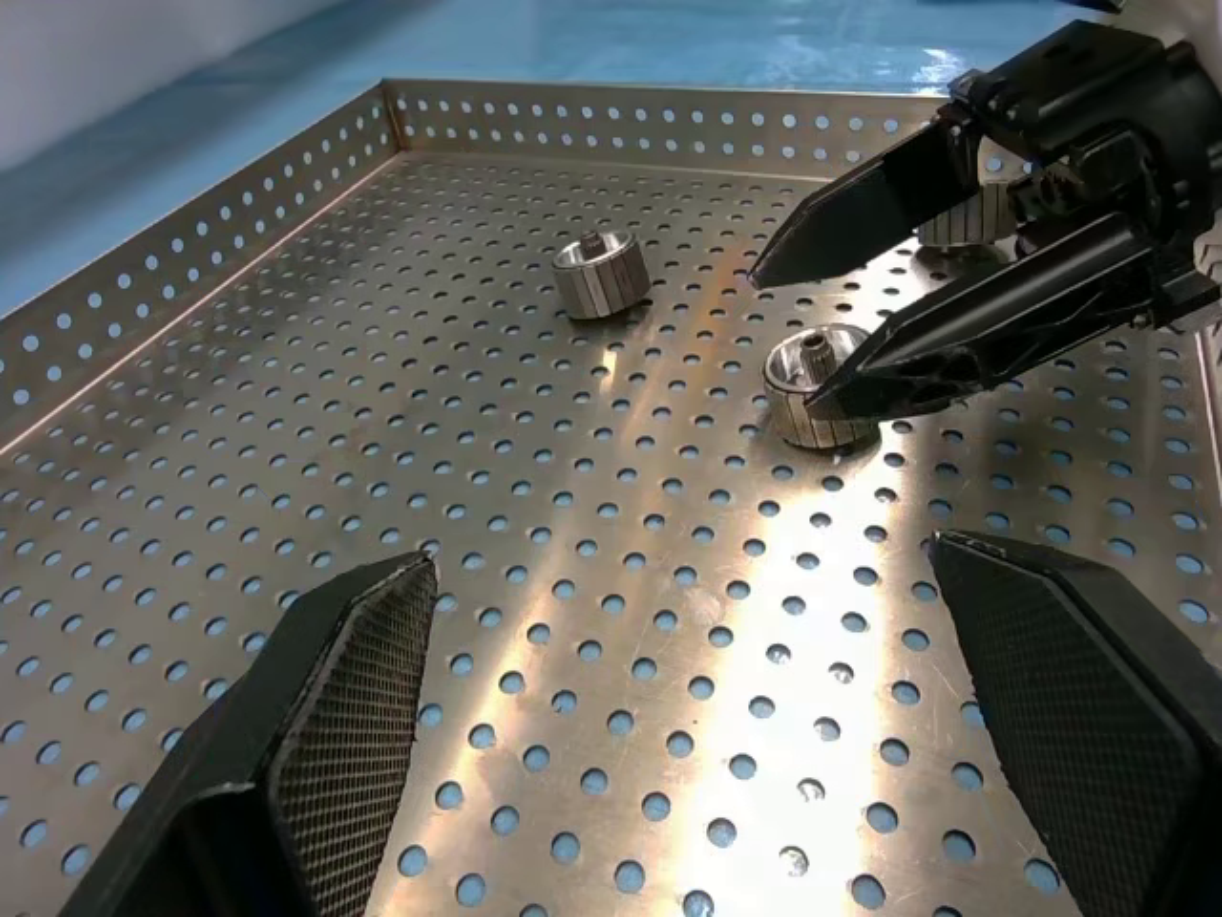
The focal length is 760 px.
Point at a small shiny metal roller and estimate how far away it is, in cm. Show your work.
Location: (600, 268)
Endpoints: (557, 287), (642, 259)
Size in pixels = √((642 − 557)² + (287 − 259)²) = 89 px
True size ≈ 3.4 cm
Depth = focal length × true size / size in pixels = 760 × 3.4 / 89 = 29.0 cm
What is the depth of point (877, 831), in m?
0.150
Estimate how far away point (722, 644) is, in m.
0.184
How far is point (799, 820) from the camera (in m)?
0.153
